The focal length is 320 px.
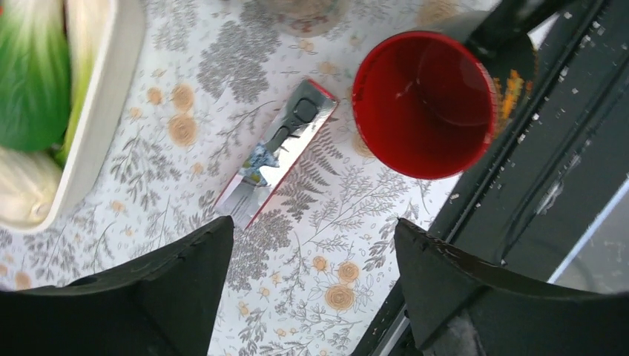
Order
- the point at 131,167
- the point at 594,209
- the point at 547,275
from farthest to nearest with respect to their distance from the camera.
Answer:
the point at 131,167 → the point at 547,275 → the point at 594,209

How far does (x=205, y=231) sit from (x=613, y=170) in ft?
1.409

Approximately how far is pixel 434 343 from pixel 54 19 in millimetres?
466

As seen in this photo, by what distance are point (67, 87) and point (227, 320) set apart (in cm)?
37.1

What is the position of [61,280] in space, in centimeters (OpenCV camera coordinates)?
(-40.4, 15.8, 50.1)

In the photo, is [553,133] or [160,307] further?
[553,133]

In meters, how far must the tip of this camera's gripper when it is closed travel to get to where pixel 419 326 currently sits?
0.063

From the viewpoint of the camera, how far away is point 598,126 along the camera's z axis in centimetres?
33.6

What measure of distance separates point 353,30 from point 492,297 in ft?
1.131

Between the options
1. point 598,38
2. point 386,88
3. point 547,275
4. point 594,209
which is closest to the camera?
point 386,88

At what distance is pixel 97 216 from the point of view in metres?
0.462

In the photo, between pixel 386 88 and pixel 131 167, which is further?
pixel 131 167

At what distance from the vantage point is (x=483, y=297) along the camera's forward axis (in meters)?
0.069

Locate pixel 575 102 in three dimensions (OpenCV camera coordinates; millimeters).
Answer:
(276, -84, 336)

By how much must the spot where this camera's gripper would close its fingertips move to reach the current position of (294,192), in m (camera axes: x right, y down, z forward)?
(-0.026, -0.005, 0.259)

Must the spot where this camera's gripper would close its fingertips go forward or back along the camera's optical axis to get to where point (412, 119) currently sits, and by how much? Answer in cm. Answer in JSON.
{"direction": "forward", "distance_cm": 13.8}

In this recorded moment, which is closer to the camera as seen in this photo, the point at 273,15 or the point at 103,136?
the point at 273,15

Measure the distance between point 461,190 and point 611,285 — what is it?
0.208 meters

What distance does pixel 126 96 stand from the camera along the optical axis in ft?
1.346

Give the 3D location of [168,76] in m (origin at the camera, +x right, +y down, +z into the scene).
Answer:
(-0.185, -0.132, 0.396)

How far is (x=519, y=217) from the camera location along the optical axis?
0.372 m

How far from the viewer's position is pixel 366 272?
16.54 inches

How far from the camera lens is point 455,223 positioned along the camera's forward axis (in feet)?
1.273

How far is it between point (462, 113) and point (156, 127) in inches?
14.30

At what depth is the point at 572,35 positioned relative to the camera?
323mm

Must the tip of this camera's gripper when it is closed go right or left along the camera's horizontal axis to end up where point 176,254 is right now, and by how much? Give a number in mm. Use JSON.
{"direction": "left", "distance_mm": 39}

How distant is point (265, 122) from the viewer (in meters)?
0.391
